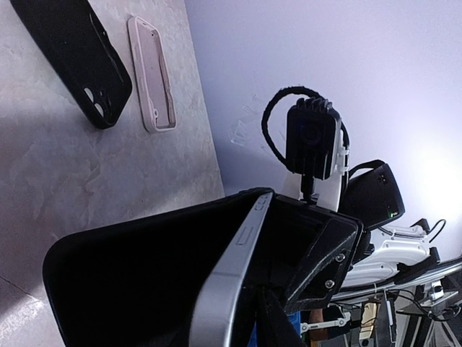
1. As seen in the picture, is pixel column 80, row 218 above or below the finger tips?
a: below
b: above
b
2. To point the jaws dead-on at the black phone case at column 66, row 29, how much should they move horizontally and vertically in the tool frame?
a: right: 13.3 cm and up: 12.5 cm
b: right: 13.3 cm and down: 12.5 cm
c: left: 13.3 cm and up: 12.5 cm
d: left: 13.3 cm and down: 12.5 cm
c
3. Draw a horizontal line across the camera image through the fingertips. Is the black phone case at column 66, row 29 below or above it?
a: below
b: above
b
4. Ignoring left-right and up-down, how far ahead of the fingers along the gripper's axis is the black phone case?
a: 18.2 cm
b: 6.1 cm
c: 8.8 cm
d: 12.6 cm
d
